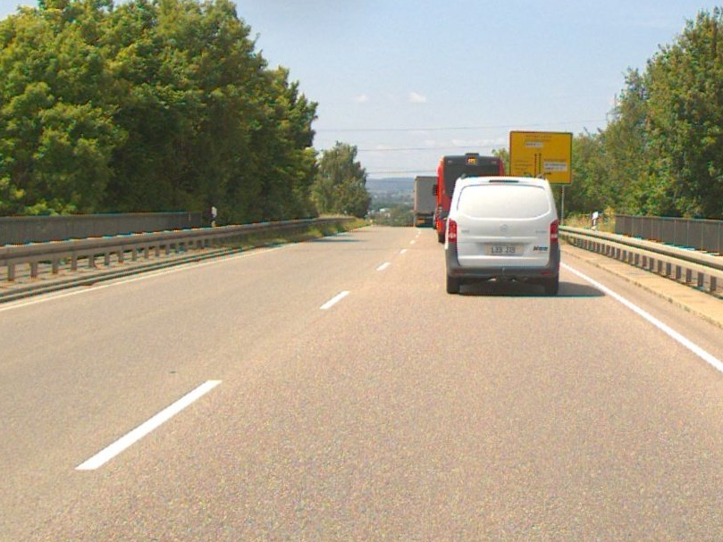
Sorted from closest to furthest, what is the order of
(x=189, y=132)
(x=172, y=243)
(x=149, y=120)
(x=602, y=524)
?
(x=602, y=524), (x=172, y=243), (x=149, y=120), (x=189, y=132)

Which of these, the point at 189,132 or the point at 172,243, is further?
the point at 189,132

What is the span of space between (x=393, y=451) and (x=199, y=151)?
50083mm

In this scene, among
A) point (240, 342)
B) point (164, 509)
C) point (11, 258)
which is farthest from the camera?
point (11, 258)

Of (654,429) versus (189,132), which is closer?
(654,429)

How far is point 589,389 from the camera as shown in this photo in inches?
456

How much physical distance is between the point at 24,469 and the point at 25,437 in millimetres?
1141

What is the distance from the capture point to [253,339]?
1619cm

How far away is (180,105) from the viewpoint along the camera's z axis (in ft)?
162

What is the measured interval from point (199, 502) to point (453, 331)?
31.9 ft

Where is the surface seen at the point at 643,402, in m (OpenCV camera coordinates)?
(2.12, 0.95, 10.82)

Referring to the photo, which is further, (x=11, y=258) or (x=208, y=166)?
(x=208, y=166)

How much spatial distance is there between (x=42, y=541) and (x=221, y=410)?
13.2 feet

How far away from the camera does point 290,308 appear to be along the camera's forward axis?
20798mm

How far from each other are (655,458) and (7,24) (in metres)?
38.9

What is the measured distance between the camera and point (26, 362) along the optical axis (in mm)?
14448

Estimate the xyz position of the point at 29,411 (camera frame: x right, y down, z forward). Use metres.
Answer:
(-2.38, 0.96, 10.94)

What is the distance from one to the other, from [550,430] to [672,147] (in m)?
43.0

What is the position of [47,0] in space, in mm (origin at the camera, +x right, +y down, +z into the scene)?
(-10008, -8330, 47750)

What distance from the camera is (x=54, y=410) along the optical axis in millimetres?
11069

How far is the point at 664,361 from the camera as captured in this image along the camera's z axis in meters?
13.6

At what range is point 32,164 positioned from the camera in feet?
137

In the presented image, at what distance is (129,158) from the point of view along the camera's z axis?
162 ft
